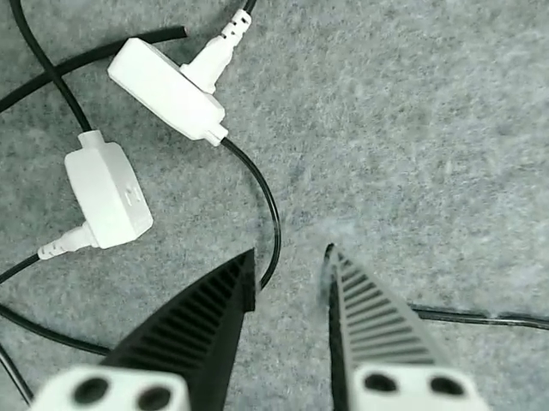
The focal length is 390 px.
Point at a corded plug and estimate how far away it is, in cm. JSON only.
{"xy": [101, 175], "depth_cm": 17.9}
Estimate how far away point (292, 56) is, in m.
0.180
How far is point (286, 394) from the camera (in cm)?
23.2
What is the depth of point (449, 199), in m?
0.191
